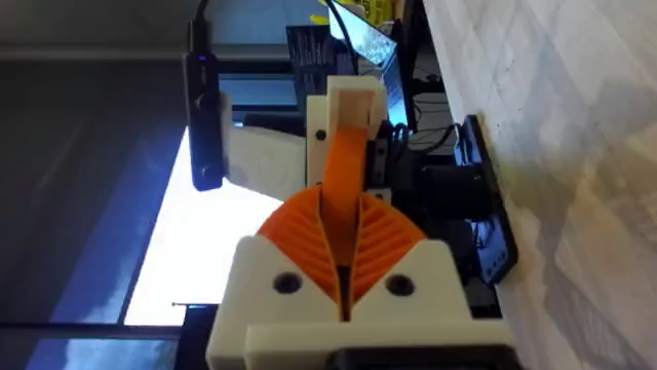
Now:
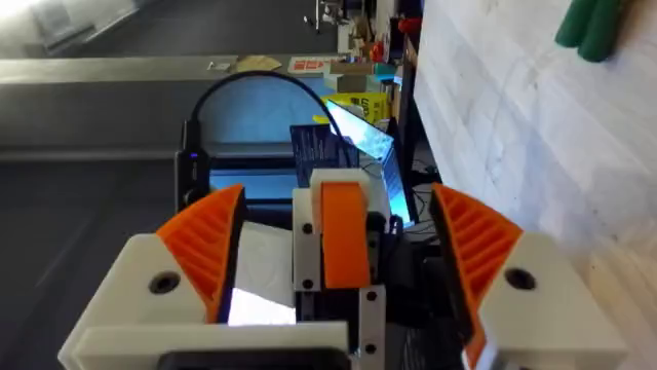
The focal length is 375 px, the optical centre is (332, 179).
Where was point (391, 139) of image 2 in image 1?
[394, 43]
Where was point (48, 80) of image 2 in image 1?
out of view
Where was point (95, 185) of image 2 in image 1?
[85, 88]
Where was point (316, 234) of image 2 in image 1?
[330, 141]
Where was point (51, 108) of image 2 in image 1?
[24, 0]
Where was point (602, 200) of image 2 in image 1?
[604, 113]
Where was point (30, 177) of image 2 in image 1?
[14, 78]
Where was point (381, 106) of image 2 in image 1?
[384, 5]
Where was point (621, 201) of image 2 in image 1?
[623, 114]
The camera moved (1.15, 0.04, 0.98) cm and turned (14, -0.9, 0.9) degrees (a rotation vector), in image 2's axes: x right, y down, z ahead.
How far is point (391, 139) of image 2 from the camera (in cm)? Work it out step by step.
Match in image 1: (394, 43)
Lens distortion: small
Without the rotation = (394, 43) rotated by (-14, 0.9, -0.9) degrees = (395, 139)
Parallax in x = 395 - 391 = 4 px, too small to triangulate
Estimated depth ~ 97.7 cm
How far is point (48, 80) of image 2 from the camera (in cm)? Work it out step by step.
Match in image 1: out of view, so can't triangulate
Estimated depth ~ 204.0 cm
